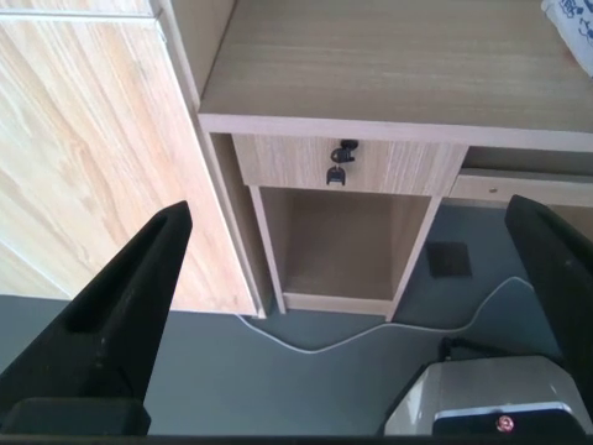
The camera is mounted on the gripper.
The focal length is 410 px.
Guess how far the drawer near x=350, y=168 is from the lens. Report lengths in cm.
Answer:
Maybe 55.0 centimetres.
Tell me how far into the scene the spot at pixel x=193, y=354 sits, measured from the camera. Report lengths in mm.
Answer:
I'd estimate 1046 millimetres.
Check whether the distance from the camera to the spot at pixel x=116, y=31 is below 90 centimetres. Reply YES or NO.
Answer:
YES.
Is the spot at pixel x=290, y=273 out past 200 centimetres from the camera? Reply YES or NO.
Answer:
NO.
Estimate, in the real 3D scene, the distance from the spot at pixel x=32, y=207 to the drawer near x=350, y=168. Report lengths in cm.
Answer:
Around 54.5 centimetres.
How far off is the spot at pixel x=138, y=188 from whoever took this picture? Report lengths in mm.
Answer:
Its depth is about 617 millimetres.
